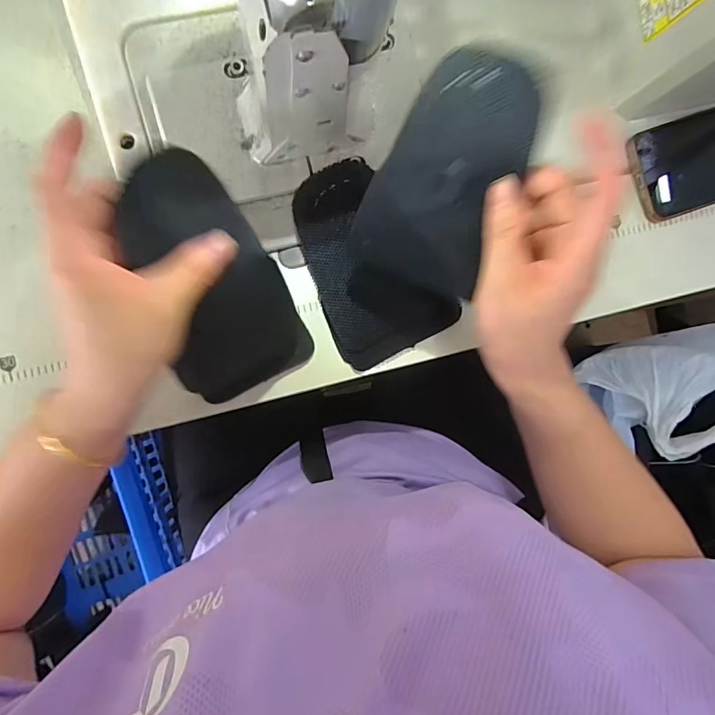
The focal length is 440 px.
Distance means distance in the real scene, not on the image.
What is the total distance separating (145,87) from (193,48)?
0.149 feet

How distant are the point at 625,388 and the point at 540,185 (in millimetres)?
383

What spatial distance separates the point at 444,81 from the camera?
24.7 centimetres

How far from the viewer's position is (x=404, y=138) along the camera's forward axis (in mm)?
267

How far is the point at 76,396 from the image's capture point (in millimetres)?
245

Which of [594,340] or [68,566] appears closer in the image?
[68,566]

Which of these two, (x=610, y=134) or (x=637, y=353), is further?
(x=637, y=353)

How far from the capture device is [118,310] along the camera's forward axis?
0.774 ft

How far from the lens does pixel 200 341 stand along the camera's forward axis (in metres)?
0.305

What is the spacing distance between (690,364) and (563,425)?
12.66 inches

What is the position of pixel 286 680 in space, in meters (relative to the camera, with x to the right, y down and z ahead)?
(-0.028, 0.127, 0.174)

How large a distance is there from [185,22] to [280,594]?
387 millimetres

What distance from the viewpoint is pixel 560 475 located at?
329mm

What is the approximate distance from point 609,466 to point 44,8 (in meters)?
0.542

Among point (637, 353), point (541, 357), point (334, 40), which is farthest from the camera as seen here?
point (637, 353)

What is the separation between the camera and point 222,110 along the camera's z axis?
0.327 meters

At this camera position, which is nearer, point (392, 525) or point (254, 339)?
point (392, 525)

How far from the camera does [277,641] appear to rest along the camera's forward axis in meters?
0.184

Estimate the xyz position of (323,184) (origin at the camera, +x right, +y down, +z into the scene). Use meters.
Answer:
(-0.026, -0.131, 0.336)

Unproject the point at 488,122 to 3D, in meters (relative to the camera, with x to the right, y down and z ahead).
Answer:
(0.072, -0.129, 0.244)

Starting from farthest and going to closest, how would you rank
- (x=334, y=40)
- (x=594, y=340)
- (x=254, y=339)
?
(x=594, y=340)
(x=254, y=339)
(x=334, y=40)

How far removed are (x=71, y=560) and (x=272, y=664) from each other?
85.9 cm

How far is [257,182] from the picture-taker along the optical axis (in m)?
0.336
